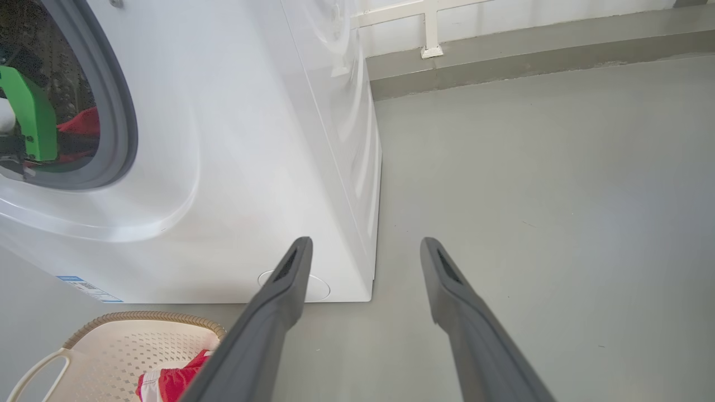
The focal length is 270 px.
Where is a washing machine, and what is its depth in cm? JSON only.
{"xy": [252, 139], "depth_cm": 21.6}
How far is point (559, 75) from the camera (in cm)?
75.0
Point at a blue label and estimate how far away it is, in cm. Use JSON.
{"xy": [84, 287], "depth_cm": 49.6}
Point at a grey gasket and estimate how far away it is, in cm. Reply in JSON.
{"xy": [120, 111], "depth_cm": 22.8}
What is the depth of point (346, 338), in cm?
40.4
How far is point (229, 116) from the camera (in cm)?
20.3
